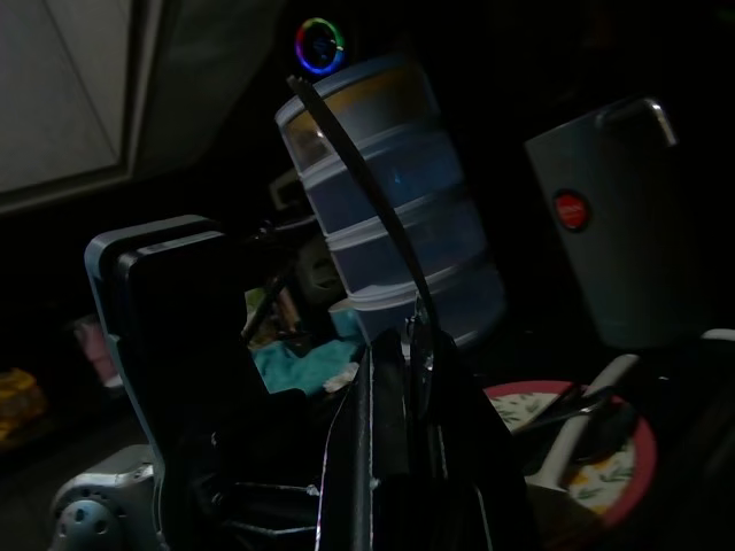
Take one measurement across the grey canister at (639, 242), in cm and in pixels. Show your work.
Physical size ≈ 23.1 cm
Endpoints: (590, 112), (676, 340)
Size in the image = √((676 - 590)² + (340 - 112)²) = 244 px
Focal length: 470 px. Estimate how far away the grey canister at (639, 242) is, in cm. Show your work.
Distance from the camera = focal length × physical size / size in the image = 470 × 23.1 / 244 = 44.5 cm
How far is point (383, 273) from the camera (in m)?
0.661
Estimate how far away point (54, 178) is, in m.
1.161
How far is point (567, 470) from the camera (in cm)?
33.4
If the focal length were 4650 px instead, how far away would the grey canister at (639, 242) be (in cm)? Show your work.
Distance from the camera = focal length × physical size / size in the image = 4650 × 23.1 / 244 = 440.2 cm
